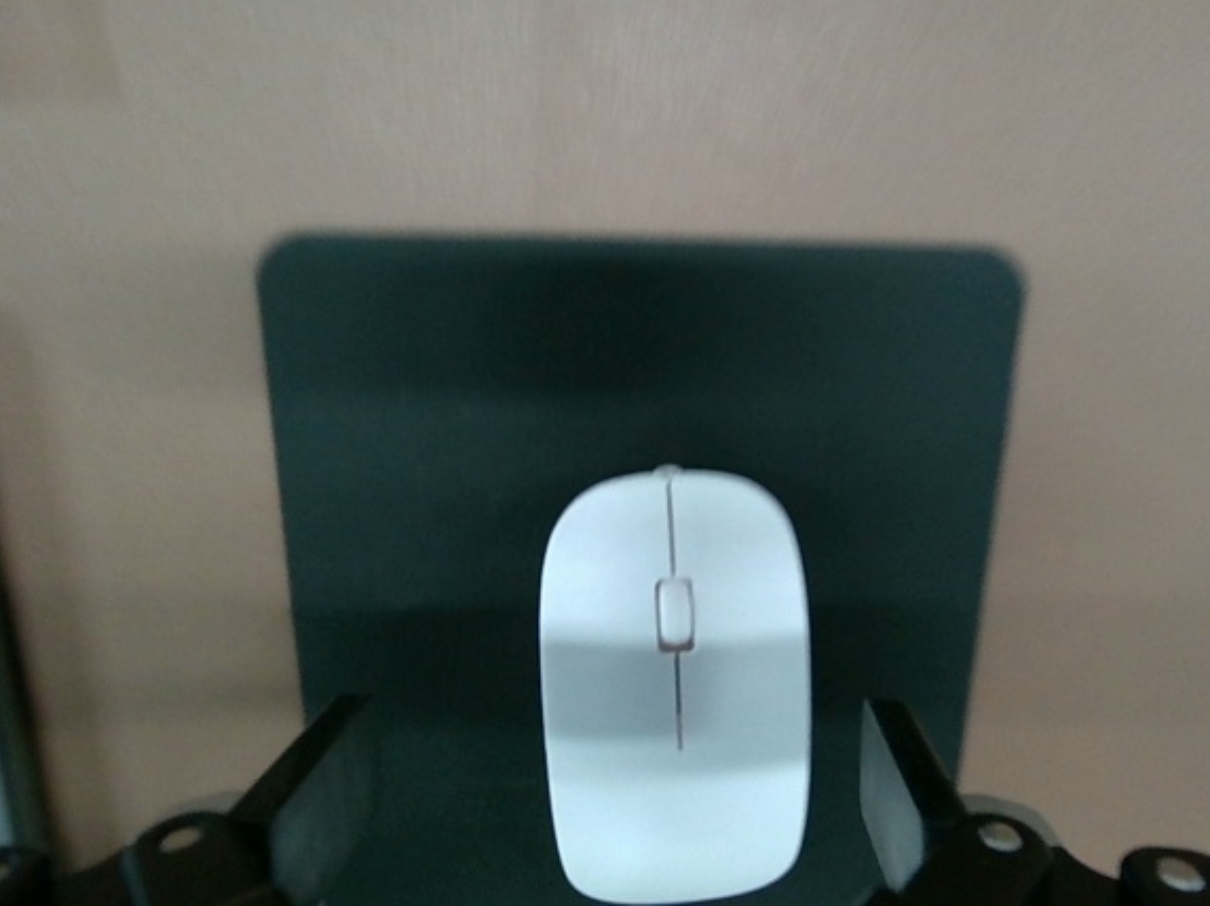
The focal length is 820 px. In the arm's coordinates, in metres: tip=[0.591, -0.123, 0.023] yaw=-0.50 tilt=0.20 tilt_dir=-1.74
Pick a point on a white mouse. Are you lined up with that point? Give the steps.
White mouse: at (672, 678)
Spot straight below the gripper: (621, 649)
Gap right in the picture ≈ 0.011 m
Gap up in the picture ≈ -0.009 m
Picture right, in the arm's axes = (cos(yaw), sin(yaw)) = (cos(-0.50), sin(-0.50)) = (0.878, -0.479)
Picture up, in the arm's axes = (-sin(yaw), cos(yaw)) = (0.479, 0.878)
Move = gap right × picture right + gap up × picture up = 0.011 × (0.878, -0.479) + (-0.009) × (0.479, 0.878) = (0.005, -0.013) m
Target = tip + move = (0.591, -0.123) + (0.005, -0.013) = (0.596, -0.136) m
Length of the move = √(0.005² + (-0.013)²) = 0.014 m
Lined up (within 0.02 m)? 0.014 < 0.02, so yes
